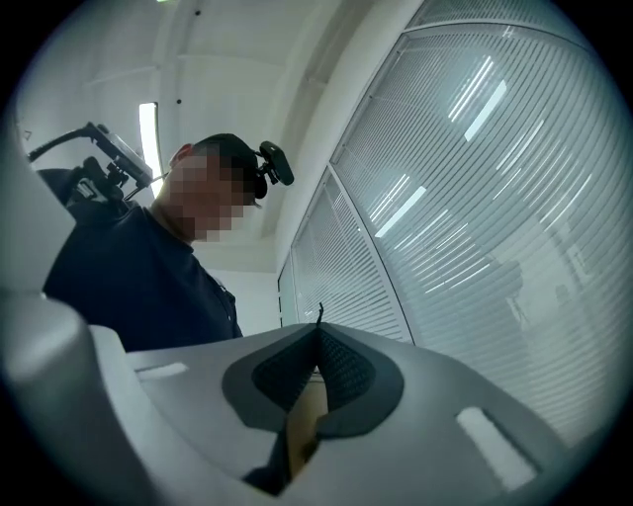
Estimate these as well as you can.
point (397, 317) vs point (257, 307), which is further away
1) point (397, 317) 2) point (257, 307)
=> 2) point (257, 307)
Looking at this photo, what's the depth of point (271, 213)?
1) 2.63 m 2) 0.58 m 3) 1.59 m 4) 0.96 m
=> 1) 2.63 m
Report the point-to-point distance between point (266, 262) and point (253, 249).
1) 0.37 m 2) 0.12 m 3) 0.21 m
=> 1) 0.37 m
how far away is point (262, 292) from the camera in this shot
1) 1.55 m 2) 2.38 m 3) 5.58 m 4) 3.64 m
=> 2) 2.38 m
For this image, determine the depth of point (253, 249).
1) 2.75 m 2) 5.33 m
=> 1) 2.75 m
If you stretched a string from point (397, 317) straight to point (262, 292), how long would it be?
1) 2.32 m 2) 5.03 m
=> 1) 2.32 m
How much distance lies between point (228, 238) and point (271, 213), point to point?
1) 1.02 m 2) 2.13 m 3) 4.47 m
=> 1) 1.02 m
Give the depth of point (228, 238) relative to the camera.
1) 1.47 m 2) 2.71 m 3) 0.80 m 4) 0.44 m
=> 2) 2.71 m
